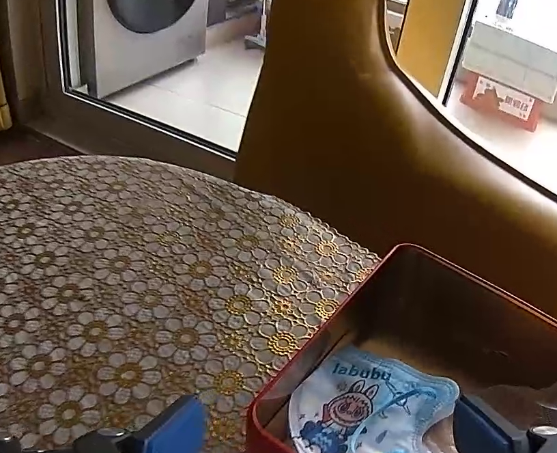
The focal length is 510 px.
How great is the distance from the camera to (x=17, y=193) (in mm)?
437

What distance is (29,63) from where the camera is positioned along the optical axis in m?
1.323

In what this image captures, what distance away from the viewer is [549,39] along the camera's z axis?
1804 mm

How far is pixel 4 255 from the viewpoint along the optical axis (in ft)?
1.227

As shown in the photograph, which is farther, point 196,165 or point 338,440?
point 196,165

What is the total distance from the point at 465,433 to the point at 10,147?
1.497m

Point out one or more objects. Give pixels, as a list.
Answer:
- red metal box (267,428)

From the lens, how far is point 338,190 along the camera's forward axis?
0.677 meters

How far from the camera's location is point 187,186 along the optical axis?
0.462 meters

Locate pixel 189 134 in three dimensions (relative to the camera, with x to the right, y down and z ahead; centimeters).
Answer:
(-22.0, -22.6, 123.1)

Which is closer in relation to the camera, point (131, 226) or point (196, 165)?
point (131, 226)

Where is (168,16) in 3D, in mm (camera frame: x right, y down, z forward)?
(-406, -762, 1717)

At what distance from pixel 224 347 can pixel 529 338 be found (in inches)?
7.99

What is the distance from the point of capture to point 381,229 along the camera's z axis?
0.658 metres

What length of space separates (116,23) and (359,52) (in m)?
1.189

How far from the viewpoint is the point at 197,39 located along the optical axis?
6.281 ft

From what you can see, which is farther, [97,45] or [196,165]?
[97,45]

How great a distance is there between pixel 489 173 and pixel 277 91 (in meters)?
0.304
